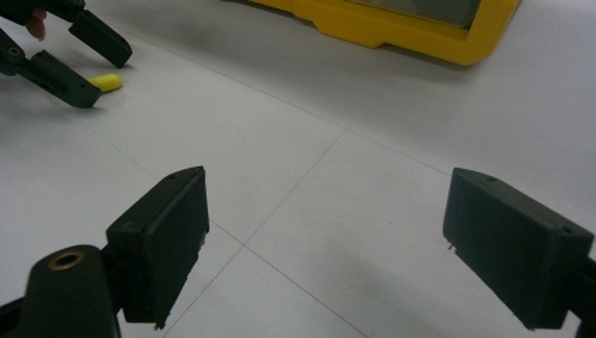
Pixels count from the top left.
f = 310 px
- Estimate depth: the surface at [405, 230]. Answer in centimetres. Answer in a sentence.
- The surface at [405, 230] has a depth from the camera of 14.7 centimetres.
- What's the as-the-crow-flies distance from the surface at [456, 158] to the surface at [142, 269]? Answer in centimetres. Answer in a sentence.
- A straight line from the surface at [456, 158] to the surface at [142, 269] would be 16.4 centimetres long.
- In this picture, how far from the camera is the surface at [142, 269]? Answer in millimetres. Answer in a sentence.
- The surface at [142, 269] appears at a camera distance of 63 millimetres.
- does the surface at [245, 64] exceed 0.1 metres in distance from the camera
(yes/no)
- yes
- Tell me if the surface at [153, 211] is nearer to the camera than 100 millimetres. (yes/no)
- yes
